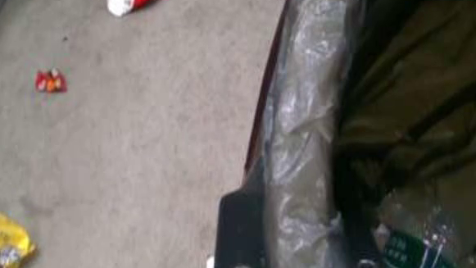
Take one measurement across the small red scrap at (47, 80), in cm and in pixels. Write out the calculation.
Real span ≈ 6.9 cm
Edge pixels: (35, 81), (65, 79)
Span in pixels = √((65 - 35)² + (81 - 79)²) = 30 px
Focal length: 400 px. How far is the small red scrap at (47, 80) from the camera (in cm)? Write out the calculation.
Distance = focal length · real span / span in pixels = 400 · 6.9 / 30 = 92.0 cm
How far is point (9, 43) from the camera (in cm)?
98.5
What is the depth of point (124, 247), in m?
0.640
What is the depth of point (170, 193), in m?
0.692
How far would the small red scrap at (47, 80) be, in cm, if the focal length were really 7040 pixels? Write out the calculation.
Distance = focal length · real span / span in pixels = 7040 · 6.9 / 30 = 1619.2 cm
